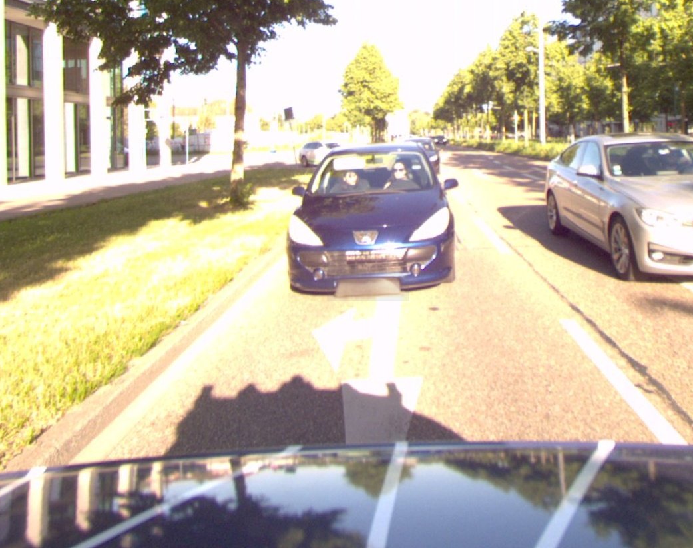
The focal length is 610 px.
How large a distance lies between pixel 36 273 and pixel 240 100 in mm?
6770

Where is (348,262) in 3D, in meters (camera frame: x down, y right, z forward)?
(-0.13, 0.04, 5.75)

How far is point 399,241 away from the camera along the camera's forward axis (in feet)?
19.9

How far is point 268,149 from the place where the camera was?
58333 mm

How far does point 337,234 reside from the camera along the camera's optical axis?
5.96 metres

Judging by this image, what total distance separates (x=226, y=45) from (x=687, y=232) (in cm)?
1339

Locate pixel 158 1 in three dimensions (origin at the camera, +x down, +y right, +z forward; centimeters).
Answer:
(-484, -338, 1043)

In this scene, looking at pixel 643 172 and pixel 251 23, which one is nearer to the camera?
pixel 643 172

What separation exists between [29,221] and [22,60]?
63.1ft

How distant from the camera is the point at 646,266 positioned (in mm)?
5938

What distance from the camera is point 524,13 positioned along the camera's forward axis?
39.5 metres

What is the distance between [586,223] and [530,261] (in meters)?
1.01

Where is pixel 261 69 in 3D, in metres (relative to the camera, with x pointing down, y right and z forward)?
(-4.62, -1.93, 13.35)

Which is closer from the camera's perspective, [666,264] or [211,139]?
[666,264]

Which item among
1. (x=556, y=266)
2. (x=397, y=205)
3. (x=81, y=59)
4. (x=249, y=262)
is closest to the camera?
(x=397, y=205)

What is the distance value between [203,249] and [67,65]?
25.1m

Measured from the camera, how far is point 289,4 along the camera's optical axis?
36.2ft

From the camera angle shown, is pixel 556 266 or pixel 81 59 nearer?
pixel 556 266

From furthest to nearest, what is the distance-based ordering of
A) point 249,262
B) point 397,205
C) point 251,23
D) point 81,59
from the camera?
point 81,59 → point 251,23 → point 249,262 → point 397,205

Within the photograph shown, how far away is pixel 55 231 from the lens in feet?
37.4

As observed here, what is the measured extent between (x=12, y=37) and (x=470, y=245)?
80.7 feet

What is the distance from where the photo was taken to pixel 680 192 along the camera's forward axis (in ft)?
20.7

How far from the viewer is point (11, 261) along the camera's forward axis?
30.0 feet
